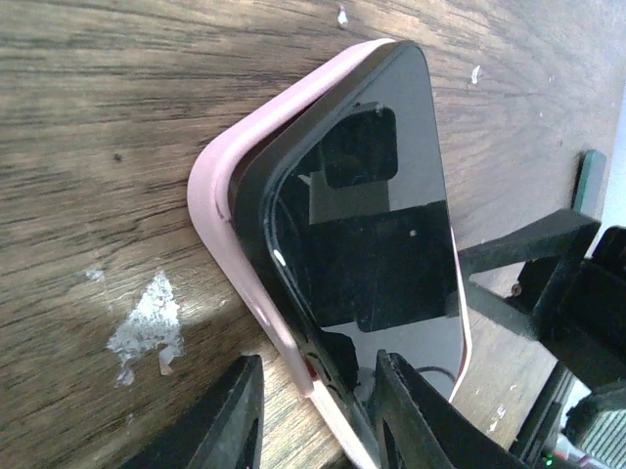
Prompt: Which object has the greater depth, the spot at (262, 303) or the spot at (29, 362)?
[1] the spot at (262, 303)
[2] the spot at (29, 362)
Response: [1]

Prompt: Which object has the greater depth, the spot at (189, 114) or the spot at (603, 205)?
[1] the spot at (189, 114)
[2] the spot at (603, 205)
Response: [2]

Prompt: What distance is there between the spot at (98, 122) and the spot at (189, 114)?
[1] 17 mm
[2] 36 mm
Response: [1]

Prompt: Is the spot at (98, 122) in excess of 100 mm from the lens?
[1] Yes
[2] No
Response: [2]

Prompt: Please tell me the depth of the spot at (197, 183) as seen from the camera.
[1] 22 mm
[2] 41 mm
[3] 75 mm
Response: [3]

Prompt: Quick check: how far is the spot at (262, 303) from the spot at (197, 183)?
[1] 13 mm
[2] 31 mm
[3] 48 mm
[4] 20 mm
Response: [2]

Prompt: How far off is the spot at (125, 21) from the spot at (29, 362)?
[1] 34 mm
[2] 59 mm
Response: [2]

